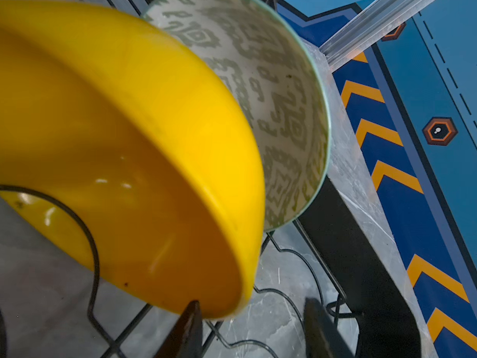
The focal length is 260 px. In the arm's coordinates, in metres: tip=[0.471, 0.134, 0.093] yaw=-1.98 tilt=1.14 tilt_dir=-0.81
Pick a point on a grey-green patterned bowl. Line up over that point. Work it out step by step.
Grey-green patterned bowl: pixel (273, 100)
Going straight down, the gripper lands at: (167, 318)
Gap right in the picture ≈ -0.002 m
Gap up in the picture ≈ 0.086 m
Picture right, in the arm's axes = (cos(yaw), sin(yaw)) = (cos(-1.98), sin(-1.98)) = (-0.398, -0.917)
Picture up, in the arm's axes = (-sin(yaw), cos(yaw)) = (0.917, -0.398)
Move = gap right * picture right + gap up * picture up = -0.002 * (-0.398, -0.917) + 0.086 * (0.917, -0.398) = (0.080, -0.032) m
Target = tip + move = (0.471, 0.134) + (0.080, -0.032) = (0.551, 0.102) m
Length of the move = sqrt(0.080^2 + (-0.032)^2) = 0.086 m
Already lined up (within 0.02 m)? 0.086 >= 0.02, so no
